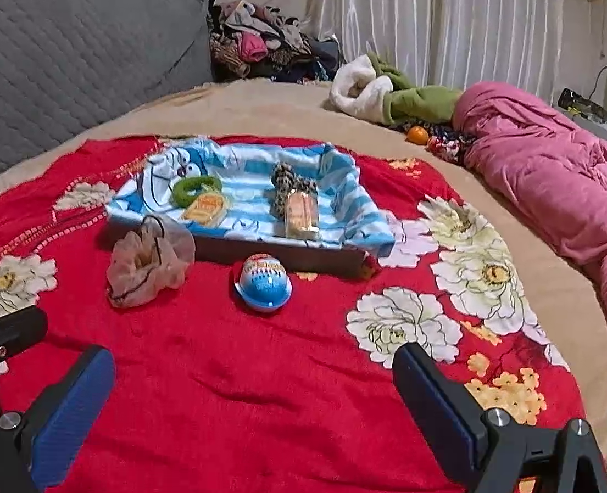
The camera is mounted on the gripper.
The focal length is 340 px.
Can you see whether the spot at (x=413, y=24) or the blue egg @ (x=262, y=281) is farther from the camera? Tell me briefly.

The spot at (x=413, y=24), by depth.

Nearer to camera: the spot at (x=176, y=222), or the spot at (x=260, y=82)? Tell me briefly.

the spot at (x=176, y=222)

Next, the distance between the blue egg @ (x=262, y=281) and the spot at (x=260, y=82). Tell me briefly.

~1571 mm

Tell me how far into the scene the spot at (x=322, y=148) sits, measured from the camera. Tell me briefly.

That's 548 mm.

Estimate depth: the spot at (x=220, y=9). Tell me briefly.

Depth: 1792 mm.

